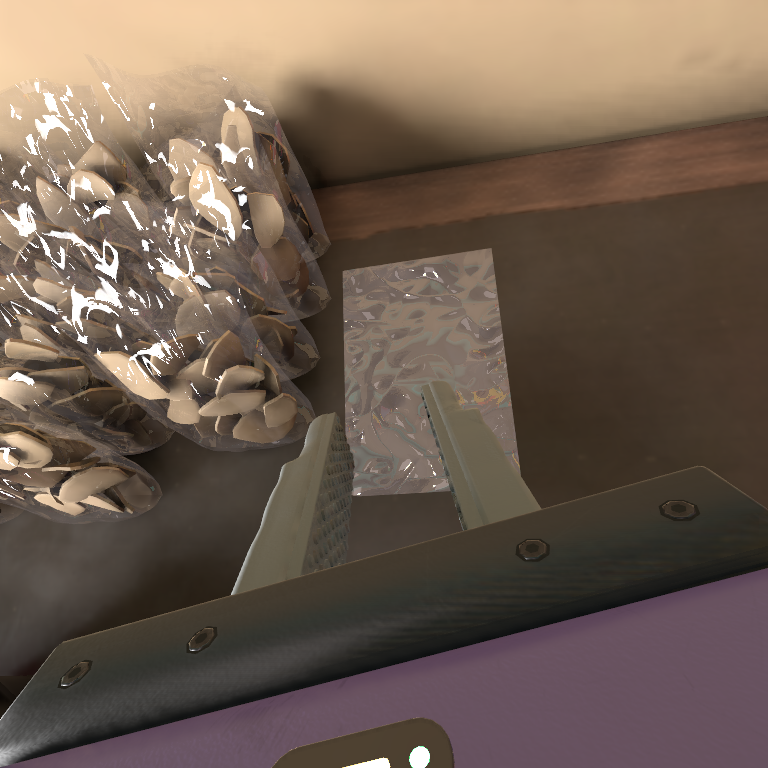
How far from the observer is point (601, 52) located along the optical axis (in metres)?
0.244

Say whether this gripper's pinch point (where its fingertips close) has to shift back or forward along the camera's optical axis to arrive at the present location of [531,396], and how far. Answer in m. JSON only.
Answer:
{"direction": "forward", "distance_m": 0.075}

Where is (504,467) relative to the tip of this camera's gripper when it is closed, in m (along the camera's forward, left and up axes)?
(-0.079, -0.027, -0.003)

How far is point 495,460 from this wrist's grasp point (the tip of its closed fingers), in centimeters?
7.9

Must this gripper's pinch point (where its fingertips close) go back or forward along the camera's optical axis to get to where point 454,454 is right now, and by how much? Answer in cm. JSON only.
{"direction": "back", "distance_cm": 6.5}

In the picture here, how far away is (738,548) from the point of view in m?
0.055

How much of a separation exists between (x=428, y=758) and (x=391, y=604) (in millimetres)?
22

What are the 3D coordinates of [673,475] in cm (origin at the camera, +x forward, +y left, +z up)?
(7.0, -4.4, -1.4)

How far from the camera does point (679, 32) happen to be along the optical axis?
0.235 metres

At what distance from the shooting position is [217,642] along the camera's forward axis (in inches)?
2.61

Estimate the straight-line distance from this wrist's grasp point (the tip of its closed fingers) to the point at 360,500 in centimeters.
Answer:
9.5

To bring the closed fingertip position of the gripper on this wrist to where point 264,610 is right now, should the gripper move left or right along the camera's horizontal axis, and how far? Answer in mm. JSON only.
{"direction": "left", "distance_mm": 19}

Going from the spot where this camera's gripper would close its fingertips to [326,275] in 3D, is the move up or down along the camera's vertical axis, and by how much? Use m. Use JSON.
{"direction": "up", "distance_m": 0.091}

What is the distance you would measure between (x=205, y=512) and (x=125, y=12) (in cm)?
26.9

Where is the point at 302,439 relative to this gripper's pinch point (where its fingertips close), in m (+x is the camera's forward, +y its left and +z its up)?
(0.097, 0.052, -0.018)

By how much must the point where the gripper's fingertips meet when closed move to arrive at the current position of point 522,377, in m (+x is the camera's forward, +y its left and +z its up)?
(0.079, -0.079, 0.020)

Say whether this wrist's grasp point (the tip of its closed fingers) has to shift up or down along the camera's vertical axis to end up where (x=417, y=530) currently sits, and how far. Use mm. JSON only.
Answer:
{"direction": "down", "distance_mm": 65}

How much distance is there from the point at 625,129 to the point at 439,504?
0.870 feet

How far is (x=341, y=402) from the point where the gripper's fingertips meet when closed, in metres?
0.103

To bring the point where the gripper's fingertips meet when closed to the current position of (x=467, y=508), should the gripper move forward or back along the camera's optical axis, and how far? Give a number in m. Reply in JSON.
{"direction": "back", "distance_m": 0.088}
